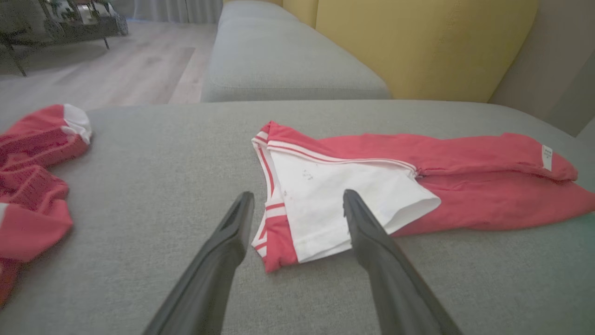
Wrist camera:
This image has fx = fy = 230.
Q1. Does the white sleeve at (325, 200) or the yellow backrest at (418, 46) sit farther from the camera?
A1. The yellow backrest

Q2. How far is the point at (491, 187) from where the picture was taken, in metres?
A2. 0.252 metres

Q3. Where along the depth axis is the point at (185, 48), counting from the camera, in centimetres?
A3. 202.0 centimetres

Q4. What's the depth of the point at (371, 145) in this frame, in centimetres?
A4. 28.7 centimetres

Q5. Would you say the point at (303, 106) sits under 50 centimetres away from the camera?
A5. Yes

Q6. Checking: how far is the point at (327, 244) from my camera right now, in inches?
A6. 7.4 inches

